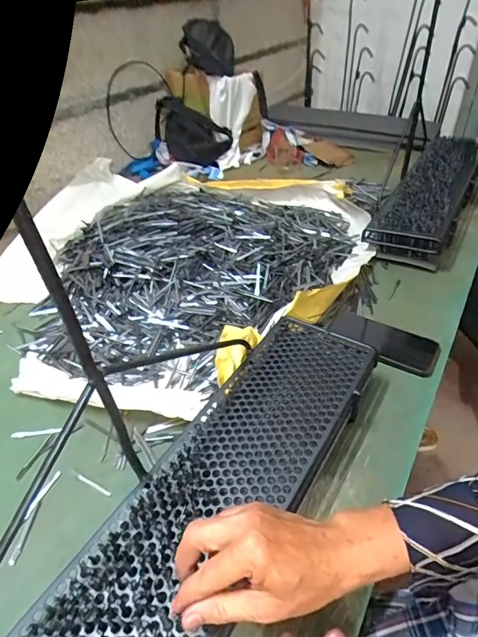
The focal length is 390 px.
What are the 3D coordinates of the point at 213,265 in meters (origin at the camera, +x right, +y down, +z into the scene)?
(-0.050, -0.104, 0.766)

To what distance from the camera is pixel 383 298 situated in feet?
2.377

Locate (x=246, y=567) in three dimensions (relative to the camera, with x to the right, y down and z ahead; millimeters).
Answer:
(5, 171, 268)

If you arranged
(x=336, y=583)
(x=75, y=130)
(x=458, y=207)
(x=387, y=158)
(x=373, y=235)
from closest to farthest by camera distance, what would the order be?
1. (x=336, y=583)
2. (x=373, y=235)
3. (x=458, y=207)
4. (x=75, y=130)
5. (x=387, y=158)

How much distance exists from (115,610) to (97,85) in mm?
1261

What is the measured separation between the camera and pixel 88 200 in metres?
1.089

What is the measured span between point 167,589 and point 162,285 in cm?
53.0

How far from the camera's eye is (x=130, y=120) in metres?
1.298

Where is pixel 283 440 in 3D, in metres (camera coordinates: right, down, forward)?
(0.048, 0.134, 0.428)

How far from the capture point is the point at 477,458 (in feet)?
4.340

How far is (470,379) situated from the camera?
1.424m

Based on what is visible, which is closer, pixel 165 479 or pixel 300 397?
pixel 165 479

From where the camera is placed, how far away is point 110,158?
4.183ft

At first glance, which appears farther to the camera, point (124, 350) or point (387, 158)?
point (387, 158)

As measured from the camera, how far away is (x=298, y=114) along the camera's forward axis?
1.617 meters

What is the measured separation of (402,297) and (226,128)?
2.853ft

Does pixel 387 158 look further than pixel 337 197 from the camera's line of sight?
Yes

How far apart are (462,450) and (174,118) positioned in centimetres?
149.3

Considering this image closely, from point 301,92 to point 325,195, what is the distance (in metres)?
1.525

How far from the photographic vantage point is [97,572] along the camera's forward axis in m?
0.338

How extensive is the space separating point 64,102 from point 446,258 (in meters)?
1.053

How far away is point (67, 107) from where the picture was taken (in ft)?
3.542

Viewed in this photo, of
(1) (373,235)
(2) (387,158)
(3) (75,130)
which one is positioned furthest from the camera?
(2) (387,158)
